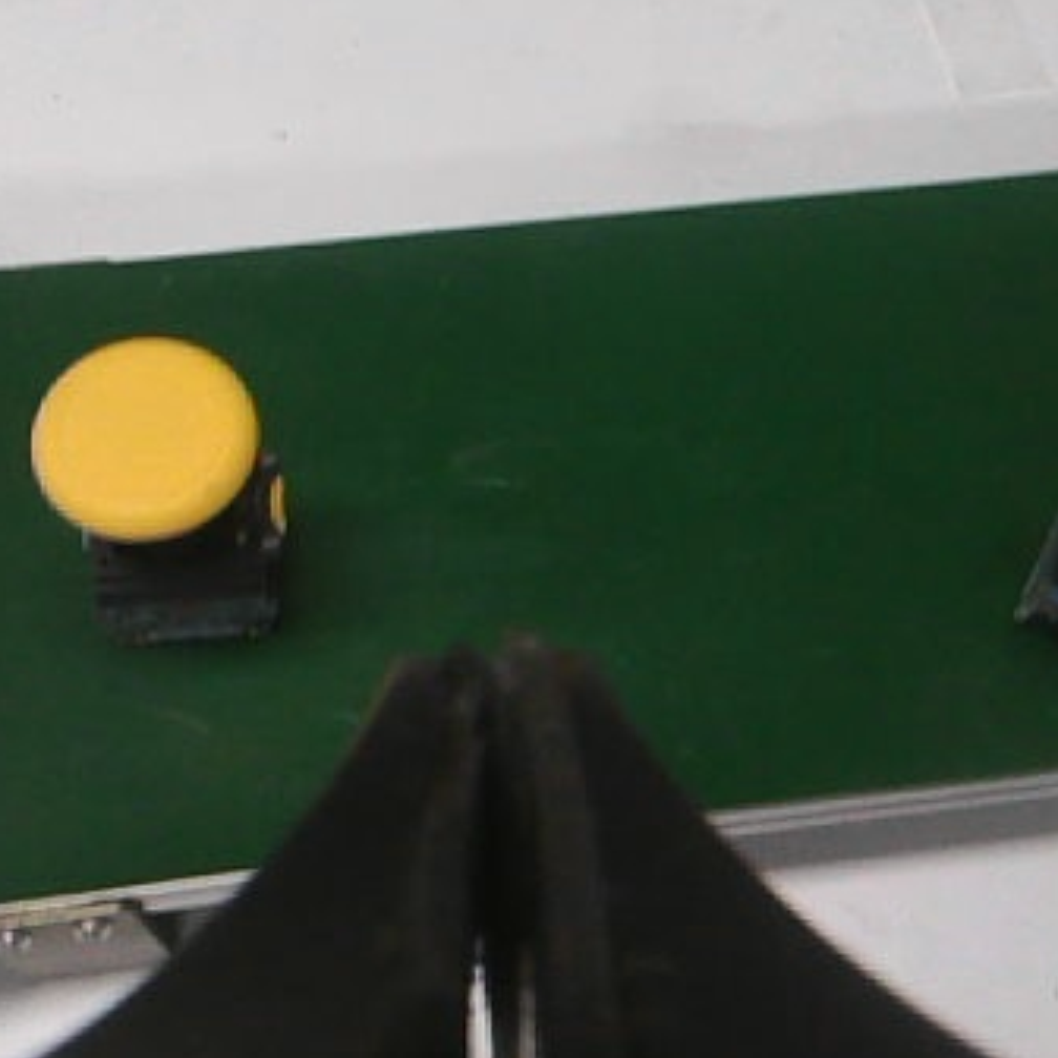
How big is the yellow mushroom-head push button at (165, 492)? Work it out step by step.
Physical size ~ 6.6 cm
Edges: (108, 343), (220, 637)
Apparent size = sqrt((220 - 108)**2 + (637 - 343)**2) = 315 px
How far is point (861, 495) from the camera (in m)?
0.343
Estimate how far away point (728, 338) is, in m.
0.361
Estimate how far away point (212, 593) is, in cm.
30.8
